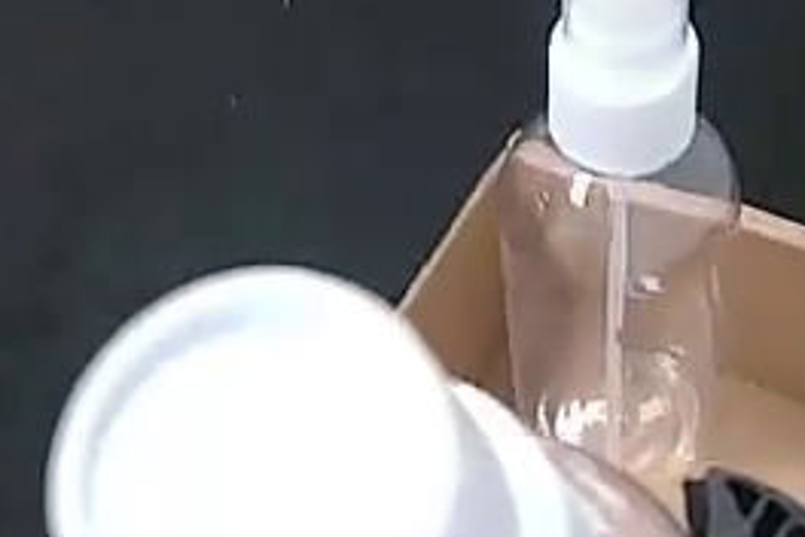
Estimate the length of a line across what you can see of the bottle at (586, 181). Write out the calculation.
Real size ≈ 4.0 cm
Edges: (501, 181), (736, 181)
Size in pixels = 736 - 501 = 235 px
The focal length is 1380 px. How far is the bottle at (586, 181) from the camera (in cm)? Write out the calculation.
Distance from the camera = focal length * real size / size in pixels = 1380 * 4.0 / 235 = 23.5 cm
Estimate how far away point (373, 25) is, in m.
0.367
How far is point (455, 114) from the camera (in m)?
0.349
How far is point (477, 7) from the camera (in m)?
0.367
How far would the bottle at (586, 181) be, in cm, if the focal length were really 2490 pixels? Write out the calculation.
Distance from the camera = focal length * real size / size in pixels = 2490 * 4.0 / 235 = 42.4 cm
